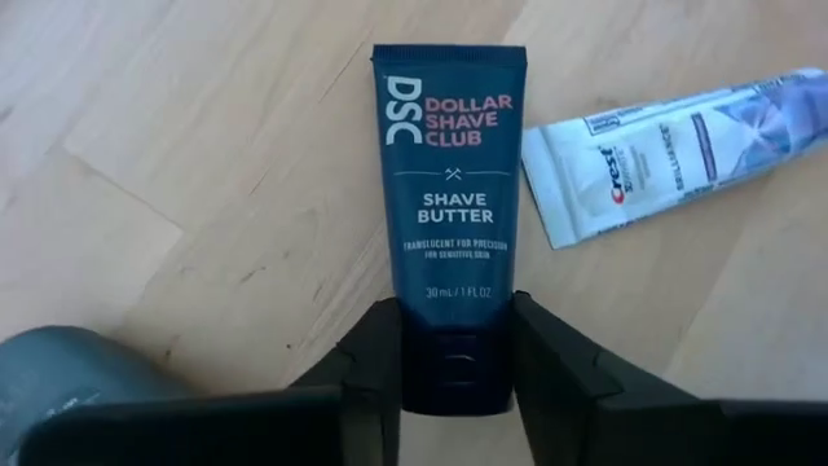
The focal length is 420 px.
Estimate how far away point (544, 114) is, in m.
0.124
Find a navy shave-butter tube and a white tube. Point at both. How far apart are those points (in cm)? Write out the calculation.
Navy shave-butter tube: pixel (463, 219), depth ≈ 9.6 cm
White tube: pixel (622, 162), depth ≈ 11.3 cm
Gap in the image plane ≈ 4.8 cm
Depth gap = 11.3 - 9.6 = 1.7 cm
Distance = √(gap in the image plane² + depth gap²) = √(4.8² + 1.7²) = 5.1 cm
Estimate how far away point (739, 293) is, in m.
0.120
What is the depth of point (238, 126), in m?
0.120
